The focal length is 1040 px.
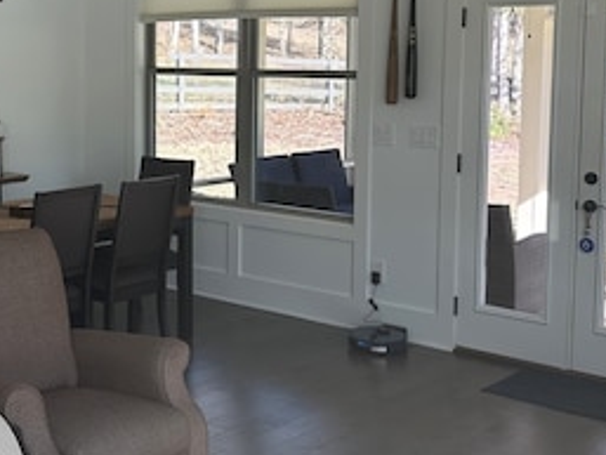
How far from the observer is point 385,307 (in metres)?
5.95

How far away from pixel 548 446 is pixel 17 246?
7.46 ft

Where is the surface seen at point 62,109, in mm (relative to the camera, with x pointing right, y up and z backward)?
(-1637, 801, -6967)

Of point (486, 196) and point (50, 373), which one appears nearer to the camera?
point (50, 373)

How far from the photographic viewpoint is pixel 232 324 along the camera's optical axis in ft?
20.0

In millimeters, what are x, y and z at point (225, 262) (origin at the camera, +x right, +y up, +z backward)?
(-493, -219, -6604)

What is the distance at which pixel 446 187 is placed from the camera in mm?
5634

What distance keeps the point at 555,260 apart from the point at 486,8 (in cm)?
129

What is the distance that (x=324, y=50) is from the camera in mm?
6084

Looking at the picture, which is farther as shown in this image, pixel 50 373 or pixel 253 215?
pixel 253 215

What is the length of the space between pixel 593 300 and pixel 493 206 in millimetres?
648

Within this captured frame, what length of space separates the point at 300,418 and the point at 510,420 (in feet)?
2.91

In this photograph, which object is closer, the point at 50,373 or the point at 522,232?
the point at 50,373

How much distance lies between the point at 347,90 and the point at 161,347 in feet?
9.72

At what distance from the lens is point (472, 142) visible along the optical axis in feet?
18.2

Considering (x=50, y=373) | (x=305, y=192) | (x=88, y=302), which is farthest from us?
(x=305, y=192)

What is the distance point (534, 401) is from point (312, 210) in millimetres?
1815

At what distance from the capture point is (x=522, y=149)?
5.40 metres

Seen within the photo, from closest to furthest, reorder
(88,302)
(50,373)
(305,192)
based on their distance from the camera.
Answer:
(50,373)
(88,302)
(305,192)

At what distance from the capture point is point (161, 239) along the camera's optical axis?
17.3ft

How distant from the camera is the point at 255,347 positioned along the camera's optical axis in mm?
5638

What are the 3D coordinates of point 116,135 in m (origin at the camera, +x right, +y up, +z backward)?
(-1.26, 0.62, -6.99)

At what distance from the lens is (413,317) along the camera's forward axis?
5857 mm
